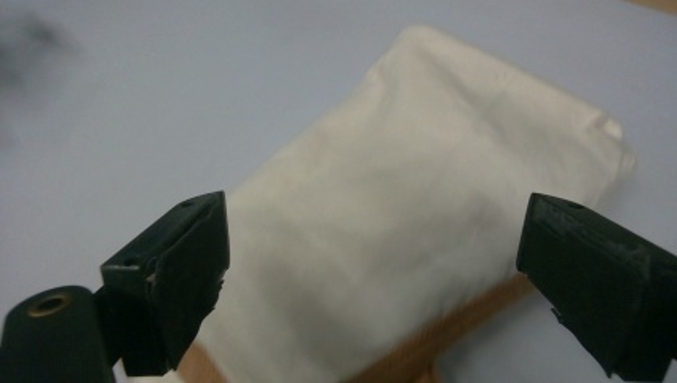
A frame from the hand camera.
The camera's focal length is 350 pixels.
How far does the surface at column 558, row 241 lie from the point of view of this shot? 7.8 centimeters
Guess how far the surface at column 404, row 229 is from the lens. 16.4 centimeters
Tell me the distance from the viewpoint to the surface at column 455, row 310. 14.1 centimeters
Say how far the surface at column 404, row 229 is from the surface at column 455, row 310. 4.2 centimeters
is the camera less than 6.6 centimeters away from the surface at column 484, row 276 no
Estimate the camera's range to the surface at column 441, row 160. 18.4 centimeters
